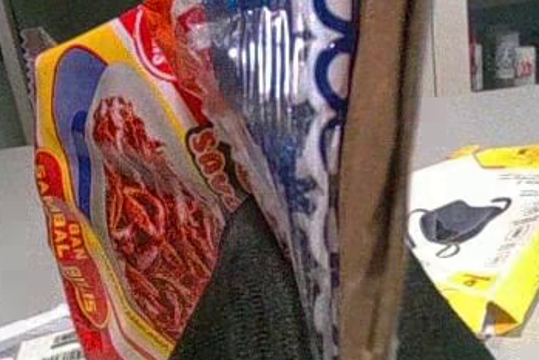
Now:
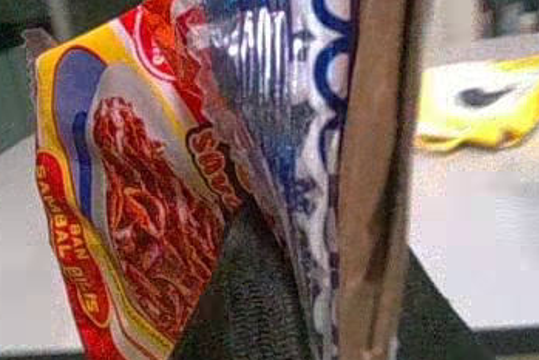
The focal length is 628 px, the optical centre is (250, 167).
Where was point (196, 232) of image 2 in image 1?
moved
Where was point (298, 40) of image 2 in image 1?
moved
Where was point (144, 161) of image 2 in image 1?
moved
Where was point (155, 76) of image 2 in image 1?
moved
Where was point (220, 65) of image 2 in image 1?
on the gripper
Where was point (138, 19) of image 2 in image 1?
on the gripper
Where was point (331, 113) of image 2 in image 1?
moved
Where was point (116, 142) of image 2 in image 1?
moved
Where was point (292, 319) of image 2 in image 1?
on the gripper
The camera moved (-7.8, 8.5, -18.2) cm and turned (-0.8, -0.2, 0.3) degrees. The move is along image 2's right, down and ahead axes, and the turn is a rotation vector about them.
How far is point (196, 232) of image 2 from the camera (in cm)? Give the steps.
In image 1: it moved, so can't triangulate
Depth by eye ≈ 12.1 cm
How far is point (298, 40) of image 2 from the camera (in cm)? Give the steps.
In image 1: it moved, so can't triangulate
Depth by eye ≈ 6.4 cm
